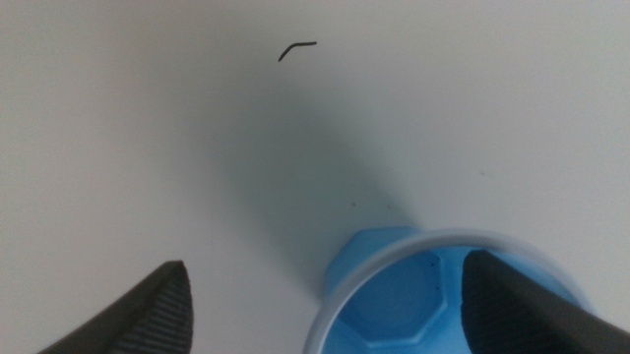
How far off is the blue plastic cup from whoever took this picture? roughly 18.0 cm
